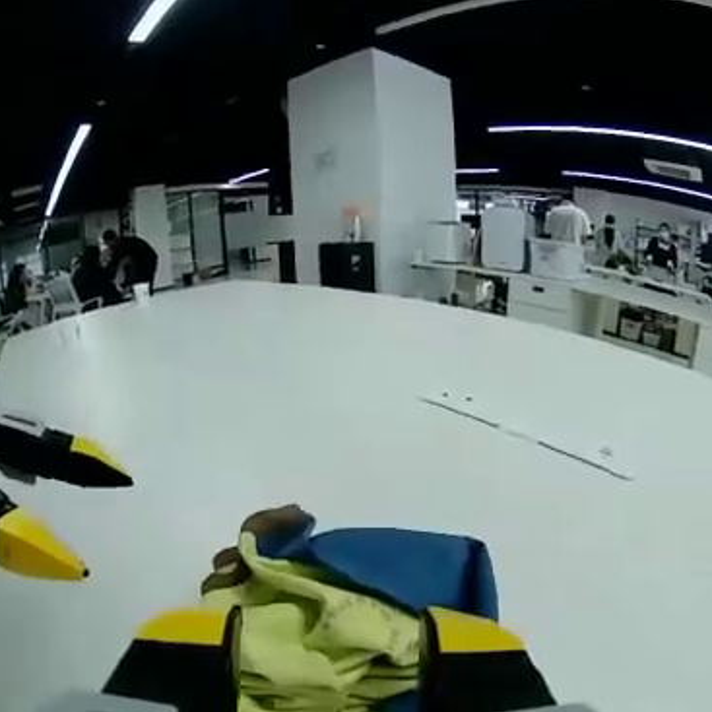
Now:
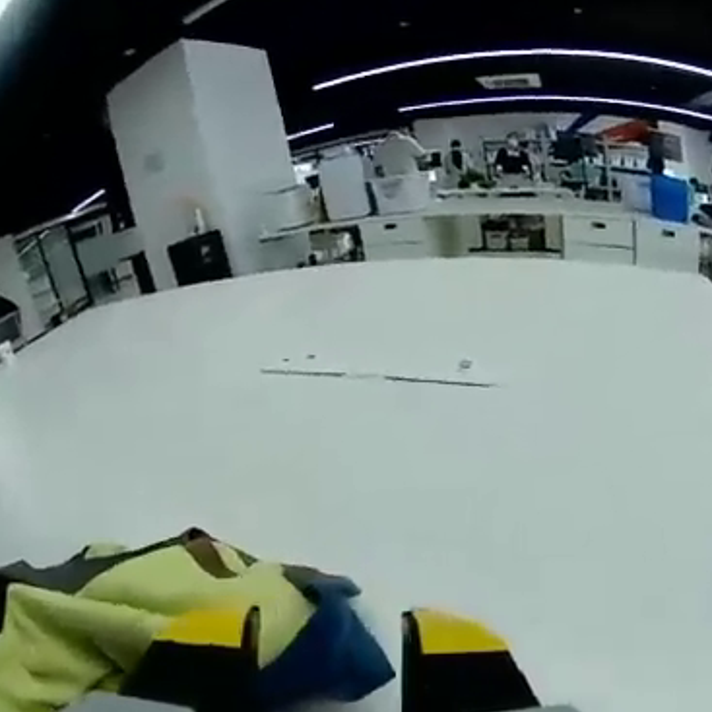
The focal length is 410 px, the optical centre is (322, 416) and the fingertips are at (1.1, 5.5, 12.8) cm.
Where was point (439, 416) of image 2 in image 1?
[571, 492]
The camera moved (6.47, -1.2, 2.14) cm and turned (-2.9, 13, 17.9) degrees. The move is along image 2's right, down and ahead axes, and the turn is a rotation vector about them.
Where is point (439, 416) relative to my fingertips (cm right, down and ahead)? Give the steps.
In image 1: (571, 492)
Lens distortion: too large to triangulate
Estimated depth ≈ 35.7 cm
Right of the camera ≈ 10.5 cm
Down from the camera ≈ 0.0 cm
From the fingertips = (right, down, depth) - fingertips = (10.5, 0.0, 35.7) - (1.1, 5.5, 12.8) = (9.4, -5.5, 22.9) cm
Between the fingers? no
